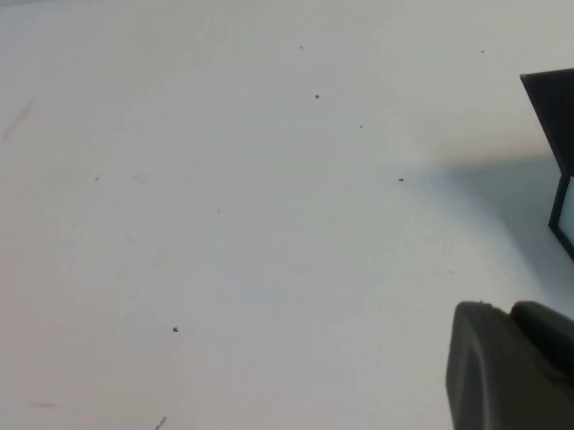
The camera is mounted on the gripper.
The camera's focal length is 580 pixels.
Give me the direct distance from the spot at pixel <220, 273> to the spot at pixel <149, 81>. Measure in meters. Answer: 0.206 meters
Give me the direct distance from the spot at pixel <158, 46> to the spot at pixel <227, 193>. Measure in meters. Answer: 0.201 meters
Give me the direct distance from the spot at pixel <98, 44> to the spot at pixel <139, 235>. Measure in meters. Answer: 0.246 meters
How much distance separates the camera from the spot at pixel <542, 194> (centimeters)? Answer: 30.2 centimeters
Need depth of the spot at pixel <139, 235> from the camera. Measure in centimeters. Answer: 31.3 centimeters
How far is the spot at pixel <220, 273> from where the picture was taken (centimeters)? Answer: 28.7 centimeters
